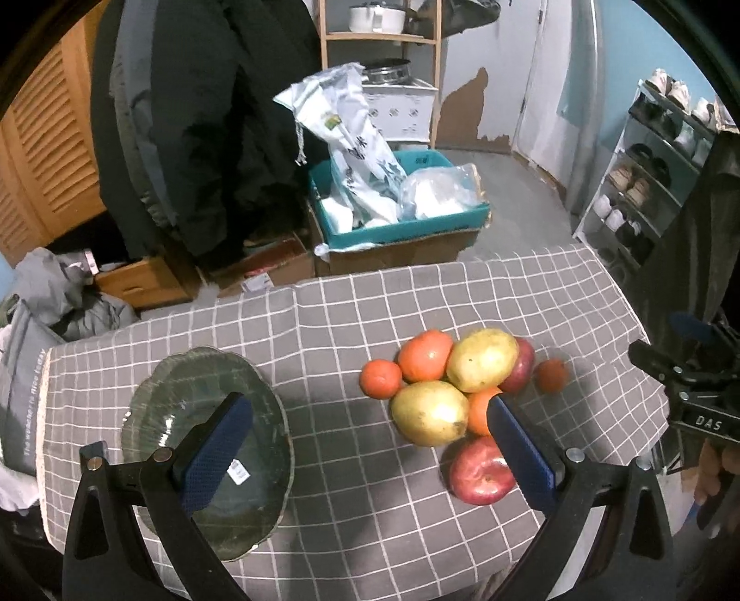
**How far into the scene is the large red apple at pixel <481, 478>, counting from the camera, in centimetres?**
21.4

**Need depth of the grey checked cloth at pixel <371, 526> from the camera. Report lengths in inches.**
8.7

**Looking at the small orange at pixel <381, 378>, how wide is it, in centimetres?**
4.5

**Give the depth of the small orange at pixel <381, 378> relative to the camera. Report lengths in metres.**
0.285

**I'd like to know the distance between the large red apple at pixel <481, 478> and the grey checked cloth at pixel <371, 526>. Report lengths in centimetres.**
11.7

